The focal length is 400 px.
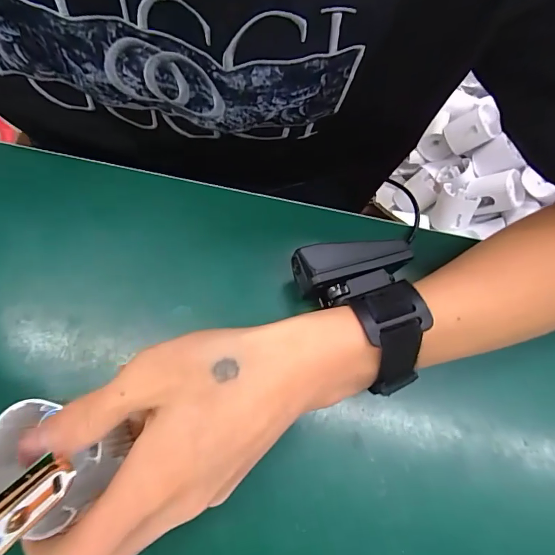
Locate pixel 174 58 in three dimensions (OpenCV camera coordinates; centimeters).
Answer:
(-5.6, -12.0, 22.1)

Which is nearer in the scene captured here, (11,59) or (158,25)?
(158,25)

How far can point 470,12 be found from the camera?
186mm

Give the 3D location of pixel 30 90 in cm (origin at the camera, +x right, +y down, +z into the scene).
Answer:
(-16.6, -12.6, 27.2)

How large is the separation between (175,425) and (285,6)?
0.197 metres

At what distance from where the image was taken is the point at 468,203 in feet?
2.050

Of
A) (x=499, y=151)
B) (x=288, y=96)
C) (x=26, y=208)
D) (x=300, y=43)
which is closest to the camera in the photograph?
(x=300, y=43)

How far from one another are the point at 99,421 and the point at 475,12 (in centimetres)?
25.0

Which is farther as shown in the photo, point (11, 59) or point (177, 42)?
point (11, 59)

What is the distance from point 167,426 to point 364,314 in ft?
0.350

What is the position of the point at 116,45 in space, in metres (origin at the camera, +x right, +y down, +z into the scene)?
(-0.089, -0.127, 0.222)

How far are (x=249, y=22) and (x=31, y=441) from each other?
0.697ft

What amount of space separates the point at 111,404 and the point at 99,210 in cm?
17.0

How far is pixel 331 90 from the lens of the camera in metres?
0.244

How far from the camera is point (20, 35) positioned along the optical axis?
9.28 inches

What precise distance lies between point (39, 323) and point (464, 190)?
1.978 feet

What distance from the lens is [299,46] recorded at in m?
0.205

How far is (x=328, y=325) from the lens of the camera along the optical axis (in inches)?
8.08

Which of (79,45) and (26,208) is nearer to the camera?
(79,45)

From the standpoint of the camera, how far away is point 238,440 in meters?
0.187

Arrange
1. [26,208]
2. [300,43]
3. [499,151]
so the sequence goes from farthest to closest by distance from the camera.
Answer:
[499,151] → [26,208] → [300,43]

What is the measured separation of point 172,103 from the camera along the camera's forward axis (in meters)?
0.257

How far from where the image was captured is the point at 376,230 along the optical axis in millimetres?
298
